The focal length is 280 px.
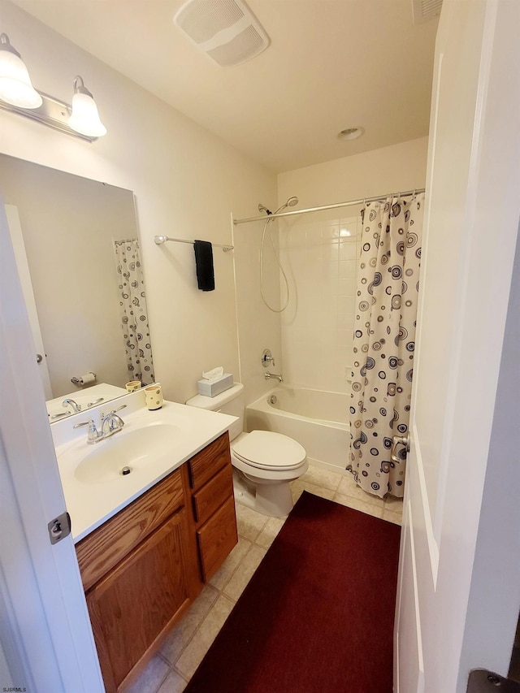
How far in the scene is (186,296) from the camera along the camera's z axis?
5.75 ft

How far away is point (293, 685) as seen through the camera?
105 centimetres

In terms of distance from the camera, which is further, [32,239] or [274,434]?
[274,434]

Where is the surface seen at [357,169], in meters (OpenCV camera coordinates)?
(0.80, -1.46, 2.29)

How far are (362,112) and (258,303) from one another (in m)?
1.45

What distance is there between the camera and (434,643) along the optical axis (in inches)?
15.9

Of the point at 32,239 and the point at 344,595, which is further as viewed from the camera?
the point at 344,595

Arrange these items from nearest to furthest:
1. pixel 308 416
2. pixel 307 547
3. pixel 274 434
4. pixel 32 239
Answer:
pixel 32 239
pixel 307 547
pixel 274 434
pixel 308 416

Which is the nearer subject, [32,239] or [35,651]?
[35,651]

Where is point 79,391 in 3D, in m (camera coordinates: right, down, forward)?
(-0.84, 0.21, 1.29)

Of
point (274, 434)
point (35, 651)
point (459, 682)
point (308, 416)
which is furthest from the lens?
point (308, 416)

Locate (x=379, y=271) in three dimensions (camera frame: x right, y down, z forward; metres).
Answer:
(0.79, -0.49, 1.84)

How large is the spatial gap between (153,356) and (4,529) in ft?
3.68

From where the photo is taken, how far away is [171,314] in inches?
65.3

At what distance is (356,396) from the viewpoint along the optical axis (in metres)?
2.04

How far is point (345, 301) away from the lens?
253 cm

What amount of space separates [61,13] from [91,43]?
15cm

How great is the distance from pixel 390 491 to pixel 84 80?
2.83 meters

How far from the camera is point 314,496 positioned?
77.9 inches

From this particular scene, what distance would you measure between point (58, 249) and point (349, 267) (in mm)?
2101

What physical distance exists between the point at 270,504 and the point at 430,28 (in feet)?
8.28

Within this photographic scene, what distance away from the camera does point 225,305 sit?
2086 millimetres

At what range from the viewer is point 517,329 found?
215 millimetres
